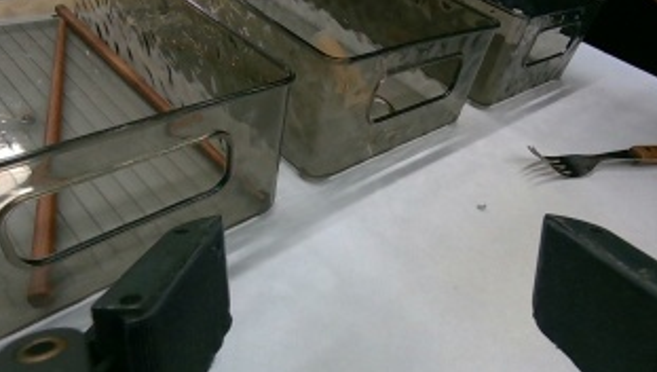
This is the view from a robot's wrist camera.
Estimate how far from the lens the fork at column 615, row 155 is. Answer: Close to 341 millimetres.
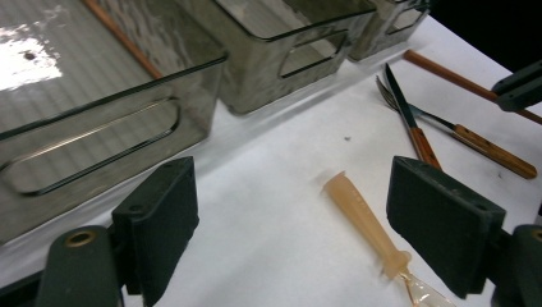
Estimate how far from the lens the spoon at column 364, row 221 is. Answer: Close to 200 millimetres.
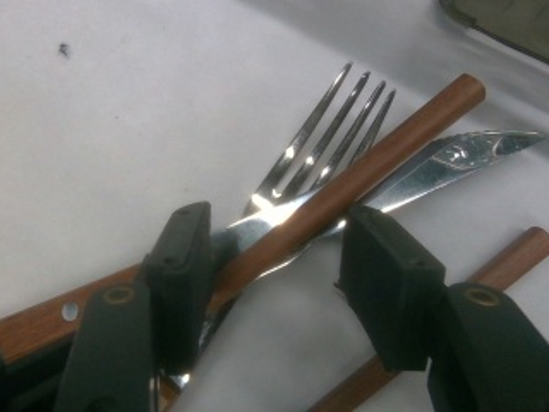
Estimate how far from the lens the steel fork at column 326, row 129 is. Answer: Close to 120 millimetres.
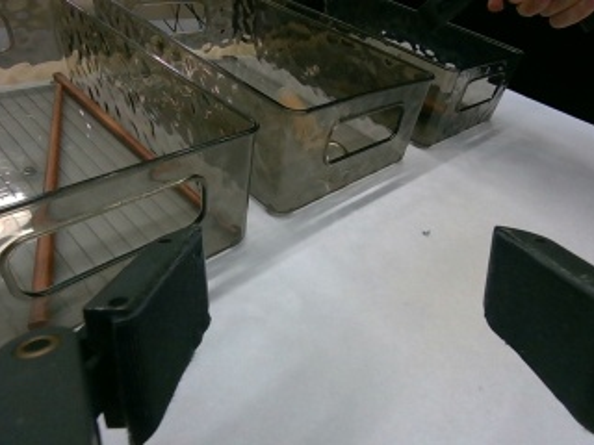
Estimate how far from the lens point column 288, row 26 is. Answer: Close to 407 millimetres.
